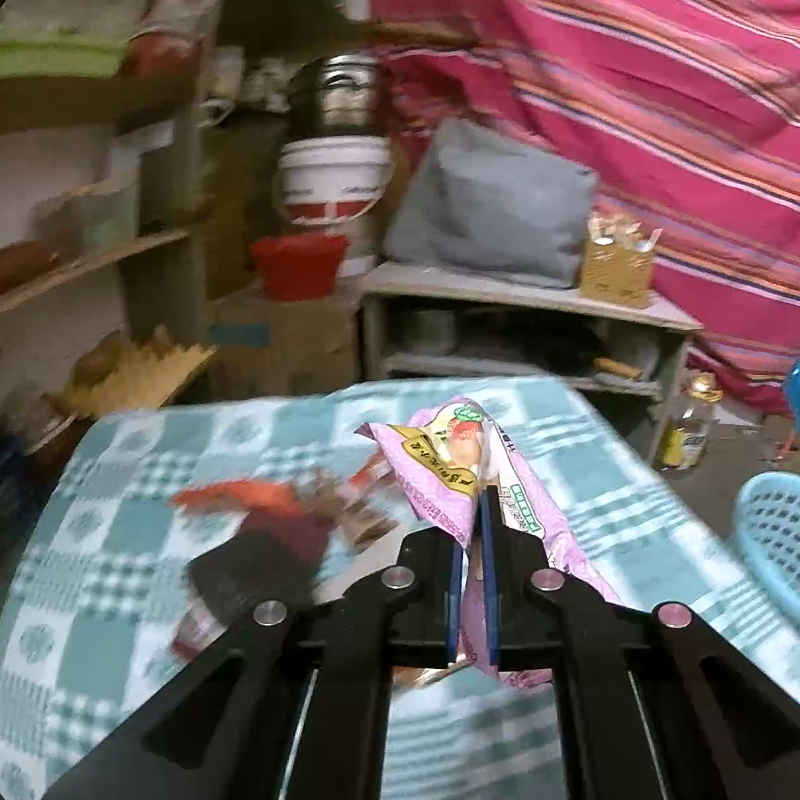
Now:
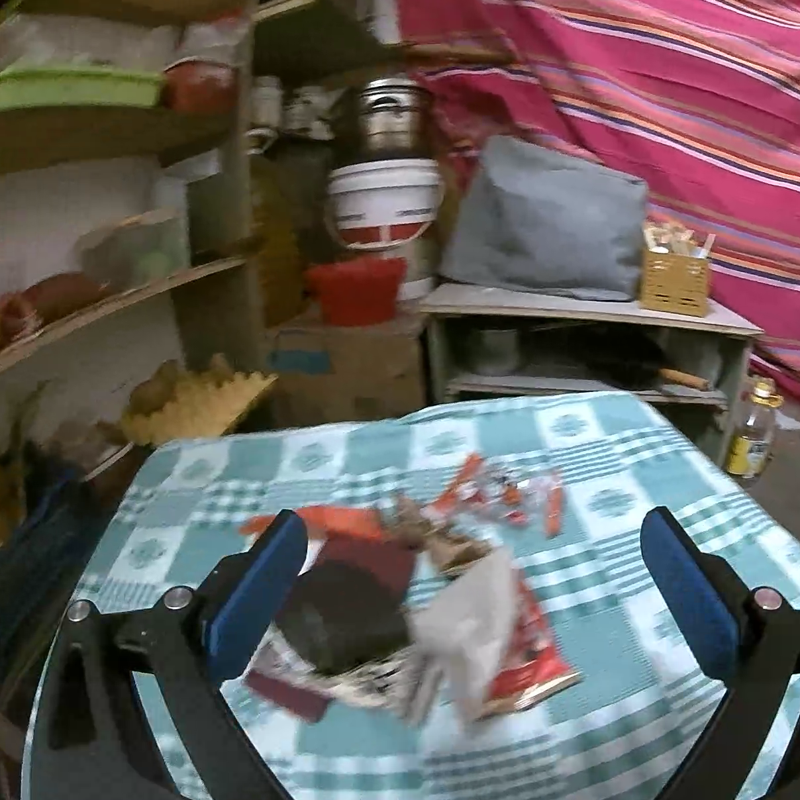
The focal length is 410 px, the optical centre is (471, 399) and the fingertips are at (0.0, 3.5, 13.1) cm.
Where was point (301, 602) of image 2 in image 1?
[219, 572]
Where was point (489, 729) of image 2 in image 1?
[391, 702]
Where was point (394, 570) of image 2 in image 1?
[308, 544]
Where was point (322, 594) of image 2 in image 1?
[239, 564]
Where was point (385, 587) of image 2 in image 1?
[298, 560]
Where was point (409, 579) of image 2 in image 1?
[322, 553]
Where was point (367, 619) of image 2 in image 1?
[278, 590]
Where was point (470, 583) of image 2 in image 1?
[371, 557]
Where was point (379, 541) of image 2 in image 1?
[296, 515]
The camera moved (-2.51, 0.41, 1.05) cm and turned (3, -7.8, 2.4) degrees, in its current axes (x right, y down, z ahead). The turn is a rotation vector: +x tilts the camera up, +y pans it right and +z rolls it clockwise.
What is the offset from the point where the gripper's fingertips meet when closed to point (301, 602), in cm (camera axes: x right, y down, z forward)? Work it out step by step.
Same point in image 1: (219, 572)
Lens distortion: too large to triangulate
Depth by eye ~ 20.2 cm
Right of the camera ~ -9.9 cm
Down from the camera ~ 11.8 cm
From the fingertips = (right, down, depth) - fingertips = (-9.9, 11.8, 20.2) - (0.0, 3.5, 13.1) = (-9.9, 8.3, 7.1) cm
Between the fingers? no
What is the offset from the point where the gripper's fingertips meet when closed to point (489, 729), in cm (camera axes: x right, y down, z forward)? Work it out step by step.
Same point in image 1: (391, 702)
Lens distortion: too large to triangulate
Depth by eye ~ 19.1 cm
Right of the camera ~ 1.1 cm
Down from the camera ~ 20.4 cm
From the fingertips = (right, down, depth) - fingertips = (1.1, 20.4, 19.1) - (0.0, 3.5, 13.1) = (1.1, 16.9, 6.0) cm
Between the fingers? no
